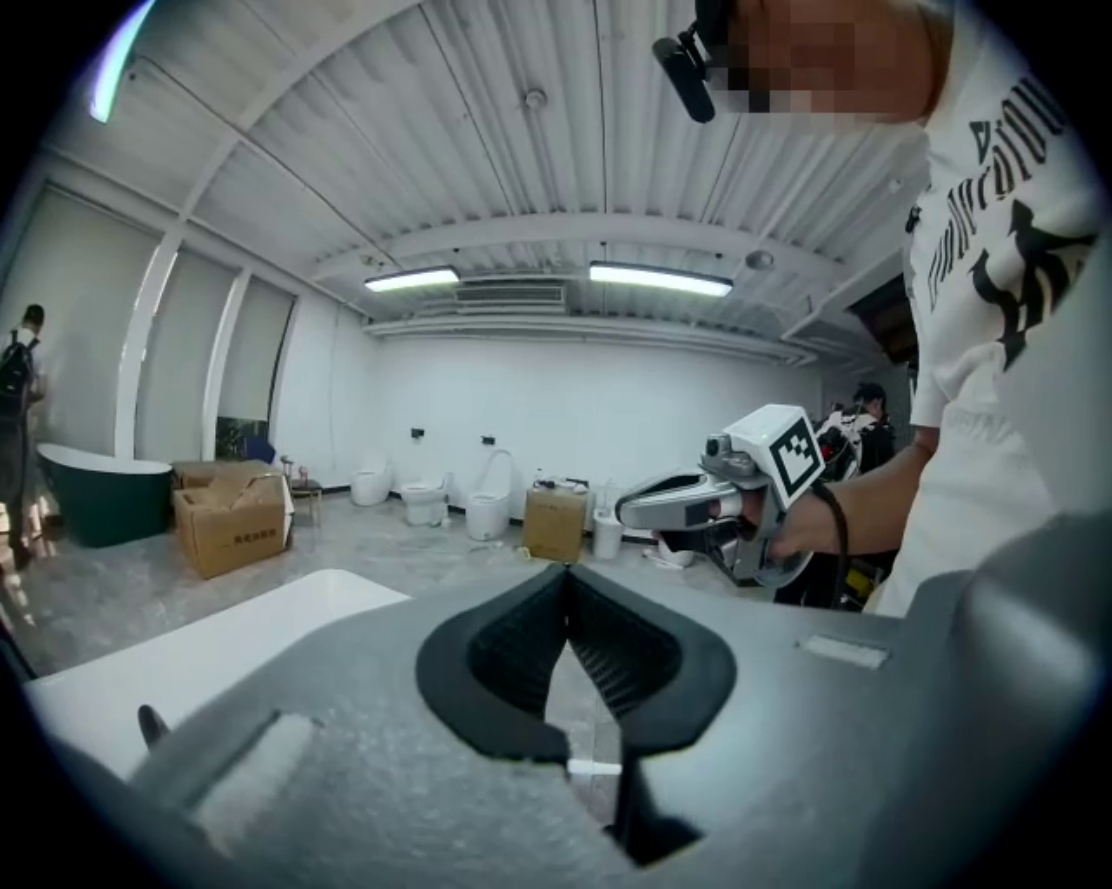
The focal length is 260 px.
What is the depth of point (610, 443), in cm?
322.4
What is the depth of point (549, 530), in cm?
246.3
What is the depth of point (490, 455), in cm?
339.8
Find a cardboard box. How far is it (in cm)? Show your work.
Location: (553, 514)
Edges: (525, 521), (582, 528)
Apparent span = √((582 − 525)² + (528 − 521)²) = 57 px
True span ≈ 55.4 cm
Depth = focal length × true span / apparent span = 260 × 55.4 / 57 = 252.7 cm
